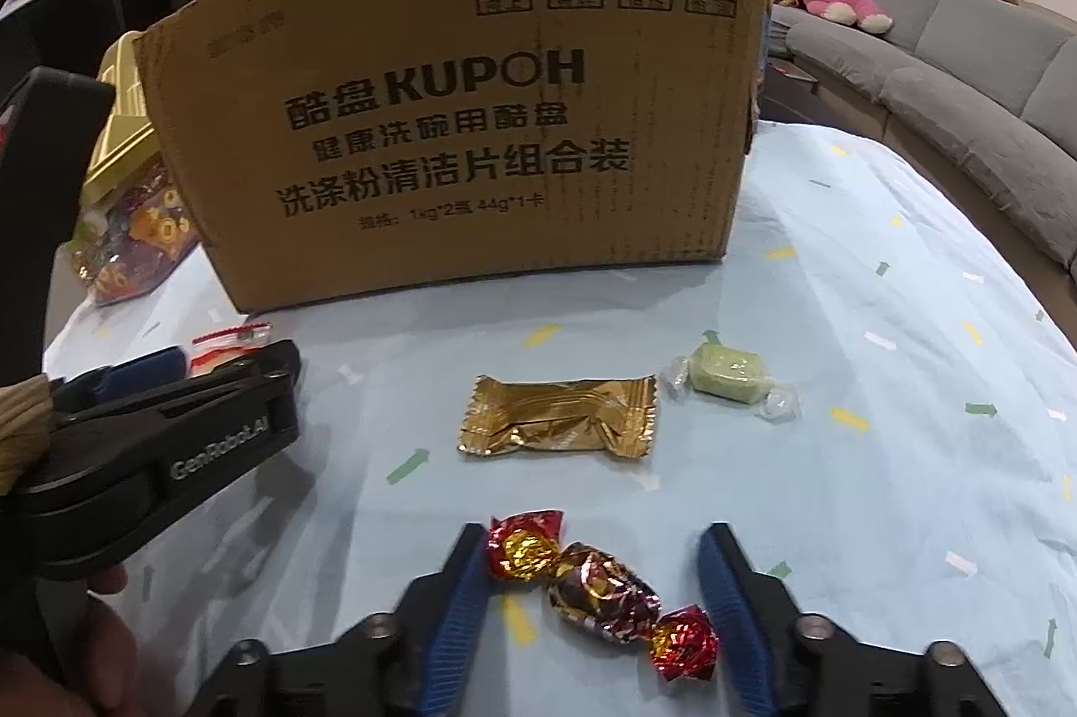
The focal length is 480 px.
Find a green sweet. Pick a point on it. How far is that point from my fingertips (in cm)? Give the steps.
Where the fingertips would meet: at (600, 538), depth: about 12.9 cm
Green sweet: at (720, 370), depth: about 15.2 cm
Forward = object depth - fingertip depth = 15.2 - 12.9 = 2.3 cm
Right of the fingertips: about 3.9 cm
Down from the fingertips: about -4.8 cm
Straight-line distance = sqrt(forward^2 + right^2 + down^2) = sqrt(2.3^2 + 3.9^2 + (-4.8)^2) = 6.6 cm
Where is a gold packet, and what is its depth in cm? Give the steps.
Location: (586, 412)
Opposite edges: (465, 417), (655, 417)
Apparent span = 655 - 465 = 190 px
True span: about 5.9 cm
Depth = focal length * true span / apparent span = 480 * 5.9 / 190 = 14.9 cm
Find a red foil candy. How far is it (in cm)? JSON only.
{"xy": [681, 644], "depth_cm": 9.6}
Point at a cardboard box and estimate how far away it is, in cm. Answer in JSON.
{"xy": [517, 83], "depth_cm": 12.8}
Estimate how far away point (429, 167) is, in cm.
14.8
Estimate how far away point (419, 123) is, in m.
0.133
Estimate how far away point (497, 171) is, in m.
0.154
